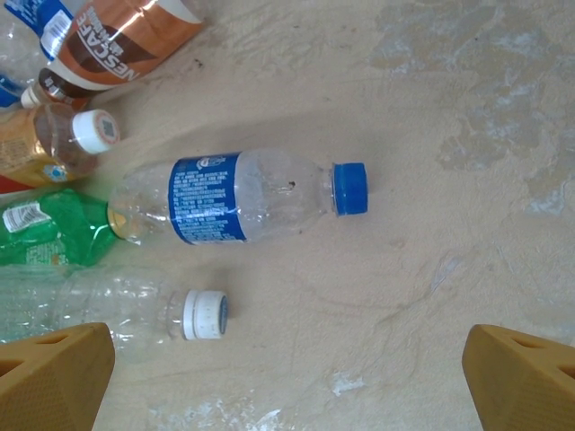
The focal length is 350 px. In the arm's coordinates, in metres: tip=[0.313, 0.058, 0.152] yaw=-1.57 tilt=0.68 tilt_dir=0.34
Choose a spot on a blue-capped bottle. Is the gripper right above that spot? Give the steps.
Blue-capped bottle: pixel (252, 195)
Going straight down, the gripper lands at: (345, 300)
Error right in the picture ≈ -0.044 m
Error up in the picture ≈ 0.059 m
Picture right, in the arm's axes = (cos(yaw), sin(yaw)) = (cos(-1.57), sin(-1.57)) = (0.001, -1.000)
Picture up, in the arm's axes = (-sin(yaw), cos(yaw)) = (1.000, 0.001)
Move = error right × picture right + error up × picture up = -0.044 × (0.001, -1.000) + 0.059 × (1.000, 0.001) = (0.059, 0.044) m
New position = tip + move = (0.313, 0.058) + (0.059, 0.044) = (0.372, 0.102) m
Length of the move = √(0.059² + 0.044²) = 0.074 m
Lined up (within 0.02 m)? 0.074 ≥ 0.02, so no
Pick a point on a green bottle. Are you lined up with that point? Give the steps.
Green bottle: pixel (55, 228)
Going straight down, the gripper lands at: (345, 300)
Error right in the picture ≈ -0.206 m
Error up in the picture ≈ 0.048 m
Picture right, in the arm's axes = (cos(yaw), sin(yaw)) = (cos(-1.57), sin(-1.57)) = (0.001, -1.000)
Picture up, in the arm's axes = (-sin(yaw), cos(yaw)) = (1.000, 0.001)
Move = error right × picture right + error up × picture up = -0.206 × (0.001, -1.000) + 0.048 × (1.000, 0.001) = (0.048, 0.206) m
New position = tip + move = (0.313, 0.058) + (0.048, 0.206) = (0.361, 0.264) m
Length of the move = √(0.048² + 0.206²) = 0.212 m
Lined up (within 0.02 m)? 0.212 ≥ 0.02, so no
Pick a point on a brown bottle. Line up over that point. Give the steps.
Brown bottle: pixel (52, 144)
Going straight down, the gripper lands at: (345, 300)
Error right in the picture ≈ -0.196 m
Error up in the picture ≈ 0.105 m
Picture right, in the arm's axes = (cos(yaw), sin(yaw)) = (cos(-1.57), sin(-1.57)) = (0.001, -1.000)
Picture up, in the arm's axes = (-sin(yaw), cos(yaw)) = (1.000, 0.001)
Move = error right × picture right + error up × picture up = -0.196 × (0.001, -1.000) + 0.105 × (1.000, 0.001) = (0.105, 0.196) m
New position = tip + move = (0.313, 0.058) + (0.105, 0.196) = (0.418, 0.254) m
Length of the move = √(0.105² + 0.196²) = 0.222 m
Lined up before the move (within 0.02 m)? 0.222 ≥ 0.02, so no
